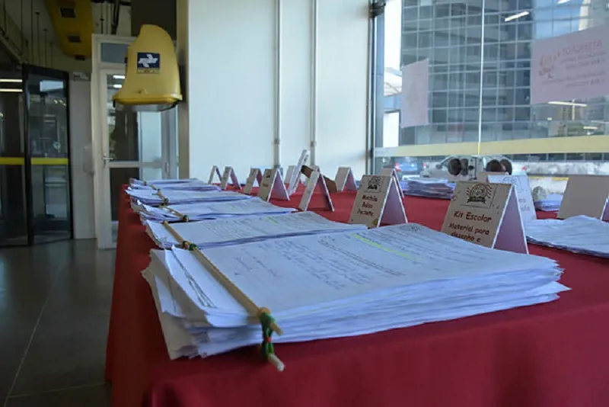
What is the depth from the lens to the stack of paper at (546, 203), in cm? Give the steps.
Edges: (534, 202), (561, 201)
Real span across the view ≈ 8.8 cm
Span in pixels = sqrt((561 - 534)^2 + (202 - 201)^2) = 27 px
Focal length ≈ 500 px
Distance from the camera = focal length * real span / span in pixels = 500 * 8.8 / 27 = 163.0 cm
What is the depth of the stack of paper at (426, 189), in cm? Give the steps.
Edges: (406, 186), (454, 190)
Real span across the view ≈ 21.2 cm
Span in pixels = sqrt((454 - 406)^2 + (190 - 186)^2) = 48 px
Distance from the camera = focal length * real span / span in pixels = 500 * 21.2 / 48 = 220.8 cm
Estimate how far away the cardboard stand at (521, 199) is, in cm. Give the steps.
Edges: (496, 173), (536, 219)
Real span across the view ≈ 13.4 cm
Span in pixels = sqrt((536 - 496)^2 + (219 - 173)^2) = 61 px
Distance from the camera = focal length * real span / span in pixels = 500 * 13.4 / 61 = 109.8 cm
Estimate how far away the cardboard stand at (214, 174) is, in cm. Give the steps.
Edges: (213, 165), (213, 183)
Real span across the view ≈ 11.5 cm
Span in pixels = 183 - 165 = 18 px
Distance from the camera = focal length * real span / span in pixels = 500 * 11.5 / 18 = 319.4 cm
